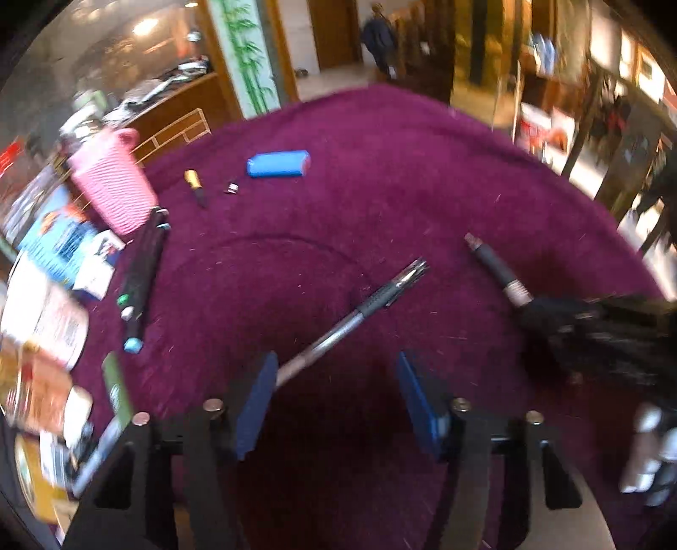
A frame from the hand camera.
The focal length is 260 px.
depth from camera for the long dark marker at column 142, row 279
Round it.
21 centimetres
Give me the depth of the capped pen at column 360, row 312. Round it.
17 centimetres
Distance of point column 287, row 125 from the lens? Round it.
36 centimetres
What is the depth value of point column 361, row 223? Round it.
22 centimetres
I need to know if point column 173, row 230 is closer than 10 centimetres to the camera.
no
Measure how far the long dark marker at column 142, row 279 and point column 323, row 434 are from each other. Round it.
22 centimetres
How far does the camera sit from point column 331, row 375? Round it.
15 centimetres
